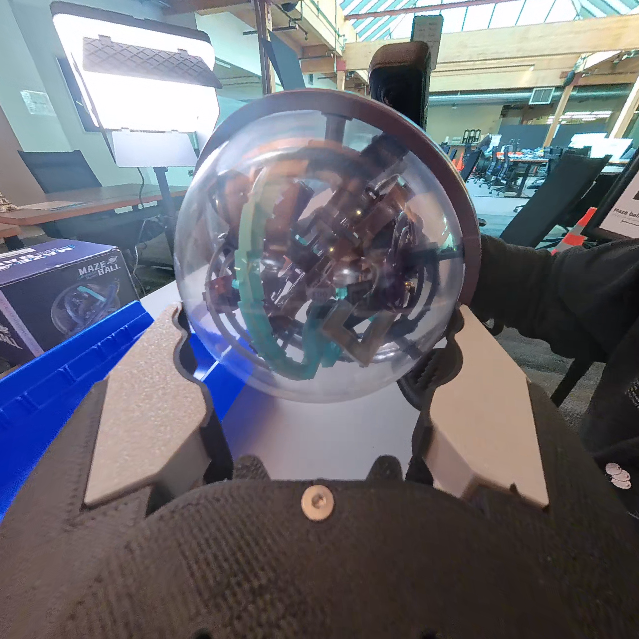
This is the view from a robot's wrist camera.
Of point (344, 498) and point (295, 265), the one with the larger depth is point (295, 265).
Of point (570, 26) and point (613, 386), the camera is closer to point (613, 386).
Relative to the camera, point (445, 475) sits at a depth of 0.07m.
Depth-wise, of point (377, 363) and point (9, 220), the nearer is point (377, 363).
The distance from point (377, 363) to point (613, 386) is 0.30m.
